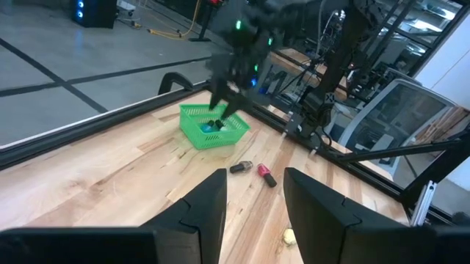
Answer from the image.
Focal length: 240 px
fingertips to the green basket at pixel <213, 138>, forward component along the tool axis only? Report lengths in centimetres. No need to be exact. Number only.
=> 40
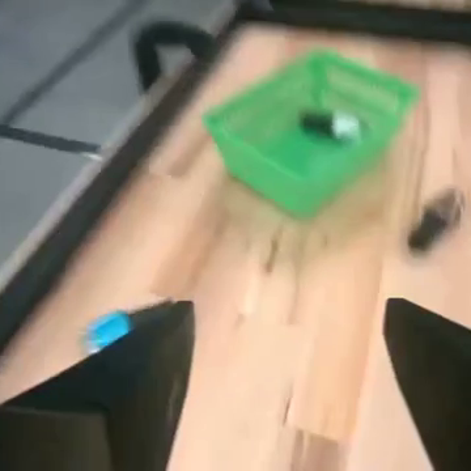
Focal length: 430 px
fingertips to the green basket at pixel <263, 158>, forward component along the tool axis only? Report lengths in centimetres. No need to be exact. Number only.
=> 22
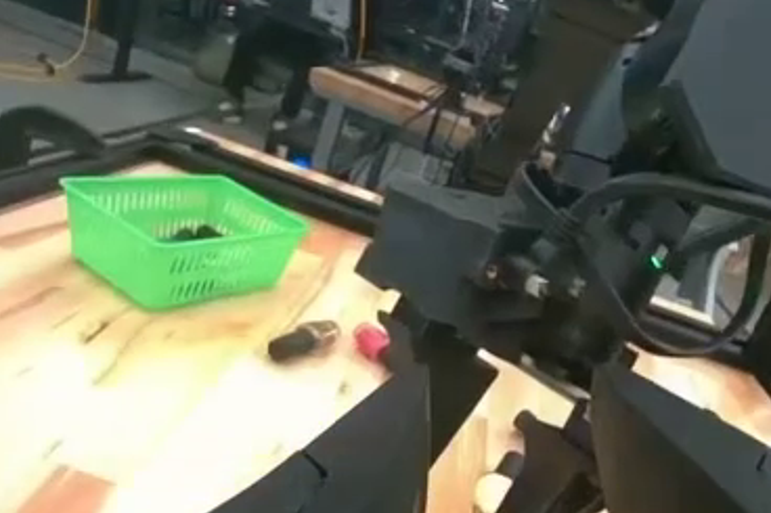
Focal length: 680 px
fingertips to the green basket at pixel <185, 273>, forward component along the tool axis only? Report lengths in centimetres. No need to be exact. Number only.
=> 34
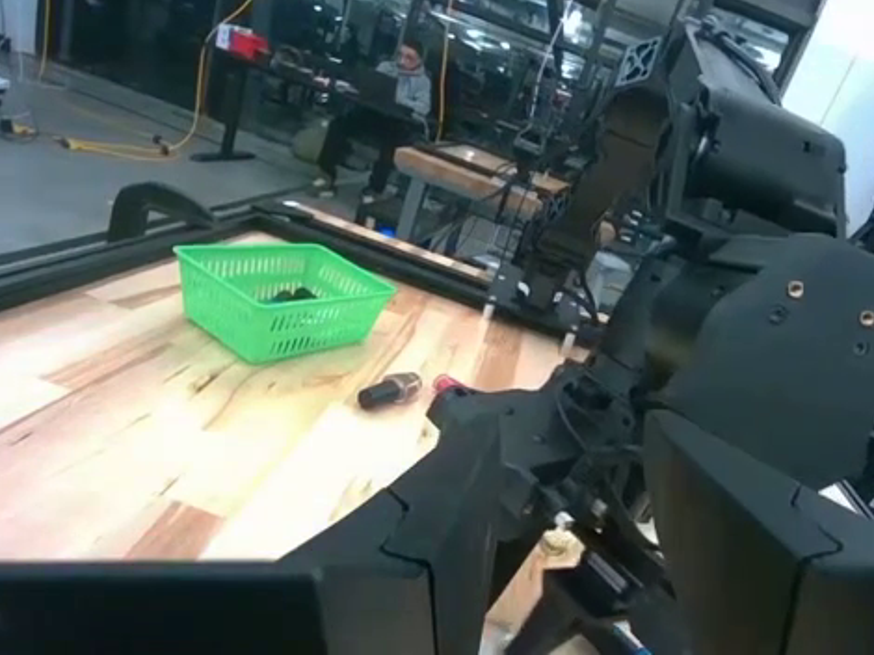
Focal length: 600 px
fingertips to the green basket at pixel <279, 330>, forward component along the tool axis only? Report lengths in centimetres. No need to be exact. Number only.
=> 33
